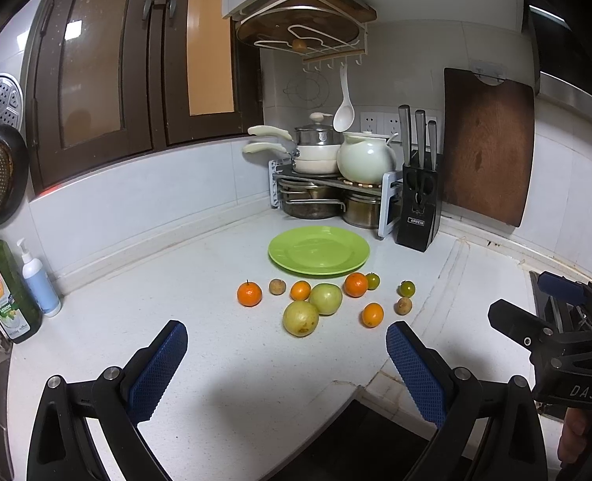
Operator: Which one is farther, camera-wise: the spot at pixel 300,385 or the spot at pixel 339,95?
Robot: The spot at pixel 339,95
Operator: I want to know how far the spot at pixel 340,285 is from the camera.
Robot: 16.8 inches
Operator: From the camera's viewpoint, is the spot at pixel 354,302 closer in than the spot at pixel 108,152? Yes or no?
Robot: Yes
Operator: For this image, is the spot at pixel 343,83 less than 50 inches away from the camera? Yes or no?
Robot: Yes
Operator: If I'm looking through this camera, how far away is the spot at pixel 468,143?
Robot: 18.7 inches
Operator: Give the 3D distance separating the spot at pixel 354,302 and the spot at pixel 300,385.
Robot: 7.0 inches
